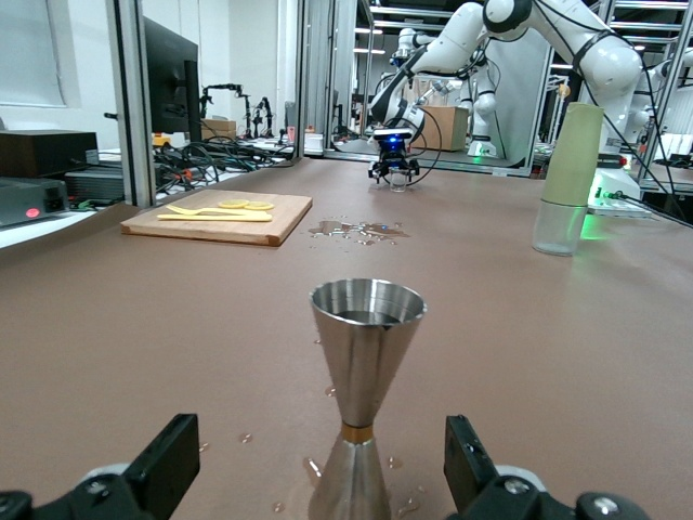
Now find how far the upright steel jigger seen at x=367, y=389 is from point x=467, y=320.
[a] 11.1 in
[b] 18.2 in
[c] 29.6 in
a
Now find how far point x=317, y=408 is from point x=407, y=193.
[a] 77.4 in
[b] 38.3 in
b
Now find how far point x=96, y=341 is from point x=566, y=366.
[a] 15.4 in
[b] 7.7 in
a
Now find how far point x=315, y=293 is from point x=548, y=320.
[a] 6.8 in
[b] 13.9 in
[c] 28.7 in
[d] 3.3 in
b
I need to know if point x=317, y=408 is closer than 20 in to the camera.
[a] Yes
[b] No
a
